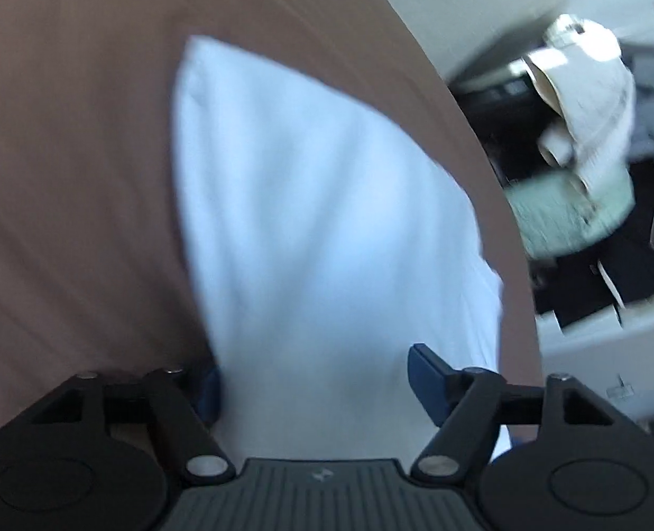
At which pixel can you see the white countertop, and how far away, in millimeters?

No white countertop visible

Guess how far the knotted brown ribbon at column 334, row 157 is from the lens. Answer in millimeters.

Knotted brown ribbon not visible

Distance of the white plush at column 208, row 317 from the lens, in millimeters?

No white plush in this image

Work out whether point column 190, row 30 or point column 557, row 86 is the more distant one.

Point column 557, row 86

